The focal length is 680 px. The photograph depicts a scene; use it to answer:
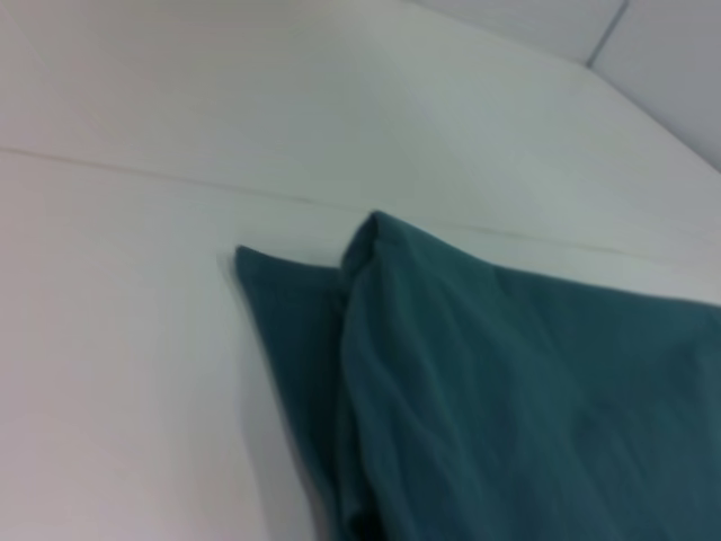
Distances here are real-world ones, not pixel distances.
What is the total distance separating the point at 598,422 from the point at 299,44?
1.517 ft

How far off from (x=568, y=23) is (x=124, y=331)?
1.075 m

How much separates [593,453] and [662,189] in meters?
0.549

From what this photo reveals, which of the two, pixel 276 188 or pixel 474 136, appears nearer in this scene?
pixel 276 188

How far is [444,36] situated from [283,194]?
60.7 centimetres

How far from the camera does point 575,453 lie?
0.333m

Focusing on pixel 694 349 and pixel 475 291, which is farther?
pixel 694 349

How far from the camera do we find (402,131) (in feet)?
1.957

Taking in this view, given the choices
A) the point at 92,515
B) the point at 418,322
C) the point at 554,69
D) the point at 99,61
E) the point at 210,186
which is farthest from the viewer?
the point at 554,69

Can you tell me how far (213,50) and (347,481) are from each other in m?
0.414

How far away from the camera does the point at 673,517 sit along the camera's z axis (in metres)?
0.317

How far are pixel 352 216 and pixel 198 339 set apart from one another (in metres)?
0.170

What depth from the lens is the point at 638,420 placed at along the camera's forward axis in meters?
0.364

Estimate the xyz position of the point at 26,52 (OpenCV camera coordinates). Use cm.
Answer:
(-20.1, -13.8, 42.8)

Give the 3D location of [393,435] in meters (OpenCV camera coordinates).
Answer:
(0.015, 0.061, 0.260)

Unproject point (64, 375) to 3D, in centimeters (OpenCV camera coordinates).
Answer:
(-10.4, 3.6, 25.1)

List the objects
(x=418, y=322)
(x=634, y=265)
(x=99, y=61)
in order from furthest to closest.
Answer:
1. (x=634, y=265)
2. (x=99, y=61)
3. (x=418, y=322)

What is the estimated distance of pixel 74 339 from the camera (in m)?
0.265

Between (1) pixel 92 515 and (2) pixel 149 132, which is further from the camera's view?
(2) pixel 149 132

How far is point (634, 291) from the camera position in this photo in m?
0.529

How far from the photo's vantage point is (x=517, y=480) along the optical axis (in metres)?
0.293

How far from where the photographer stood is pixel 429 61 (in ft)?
2.672

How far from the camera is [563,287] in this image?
0.460m
